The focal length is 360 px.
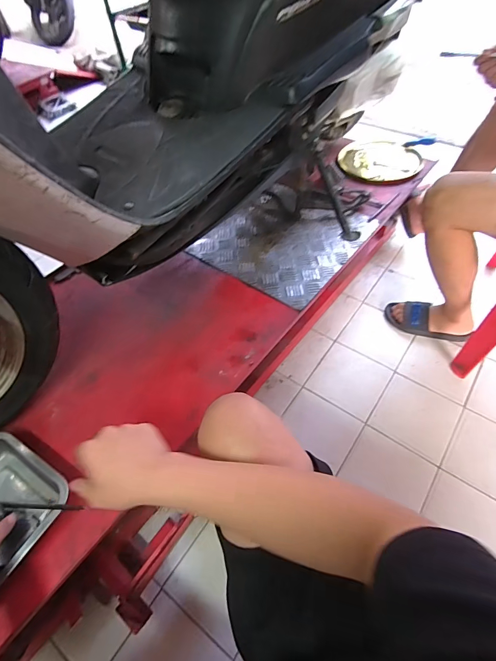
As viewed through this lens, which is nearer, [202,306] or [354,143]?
[202,306]

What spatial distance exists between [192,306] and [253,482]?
0.528 metres

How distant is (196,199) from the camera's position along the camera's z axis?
564 mm

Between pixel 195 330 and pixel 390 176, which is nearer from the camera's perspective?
pixel 195 330

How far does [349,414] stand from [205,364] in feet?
1.541

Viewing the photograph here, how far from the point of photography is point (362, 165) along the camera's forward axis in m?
1.134

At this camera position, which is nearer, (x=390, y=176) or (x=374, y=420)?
(x=374, y=420)

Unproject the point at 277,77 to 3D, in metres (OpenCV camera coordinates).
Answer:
(0.052, -0.439, 0.625)

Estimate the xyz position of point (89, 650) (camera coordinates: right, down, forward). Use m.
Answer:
(-0.332, 0.667, 0.753)

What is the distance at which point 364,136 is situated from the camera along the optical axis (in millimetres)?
1222

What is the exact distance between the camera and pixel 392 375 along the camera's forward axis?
1.045m

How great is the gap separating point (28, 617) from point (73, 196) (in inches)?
22.52

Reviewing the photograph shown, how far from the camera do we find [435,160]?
1133 mm

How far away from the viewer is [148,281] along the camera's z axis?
91.3cm

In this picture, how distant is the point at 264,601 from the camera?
0.409m

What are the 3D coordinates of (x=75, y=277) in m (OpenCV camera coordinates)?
(-0.432, -0.132, 0.904)

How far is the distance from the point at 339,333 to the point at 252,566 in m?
0.817

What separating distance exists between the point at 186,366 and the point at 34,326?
11.09 inches

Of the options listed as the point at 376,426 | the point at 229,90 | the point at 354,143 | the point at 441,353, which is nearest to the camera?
the point at 229,90

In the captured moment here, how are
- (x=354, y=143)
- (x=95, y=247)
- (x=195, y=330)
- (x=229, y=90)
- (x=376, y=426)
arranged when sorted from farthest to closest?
(x=354, y=143)
(x=376, y=426)
(x=195, y=330)
(x=229, y=90)
(x=95, y=247)

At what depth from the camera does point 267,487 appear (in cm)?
37.9

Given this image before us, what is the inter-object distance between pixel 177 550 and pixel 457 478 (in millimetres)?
680

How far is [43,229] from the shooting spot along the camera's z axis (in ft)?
1.422
